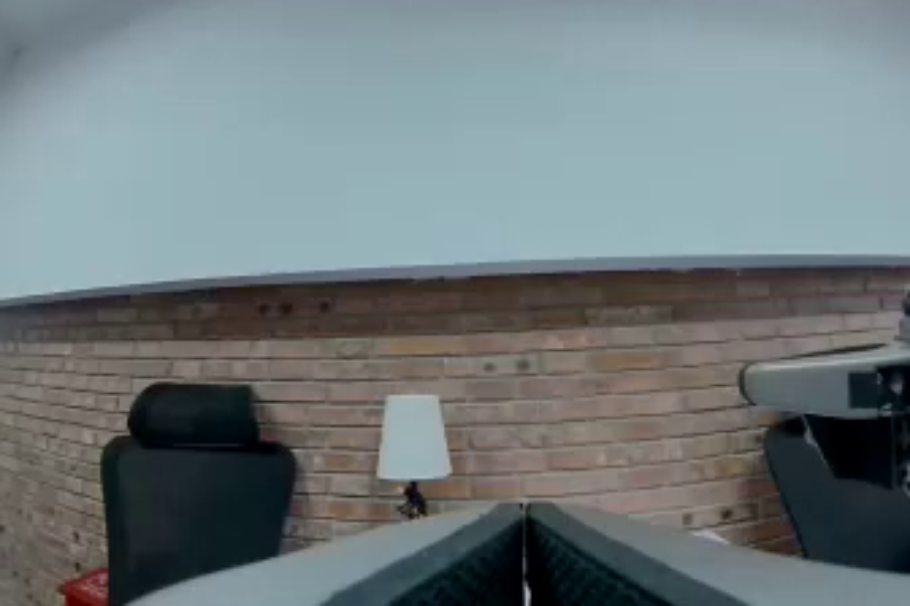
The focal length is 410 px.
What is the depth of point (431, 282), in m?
1.079
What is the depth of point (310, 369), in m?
1.020
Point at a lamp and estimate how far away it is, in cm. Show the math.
Pixel: (415, 445)
Edge pixels: (380, 457), (448, 457)
Apparent size = 448 - 380 = 68 px
Actual size: about 14.1 cm
Depth = focal length * actual size / apparent size = 410 * 14.1 / 68 = 85.0 cm
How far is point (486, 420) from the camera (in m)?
0.986
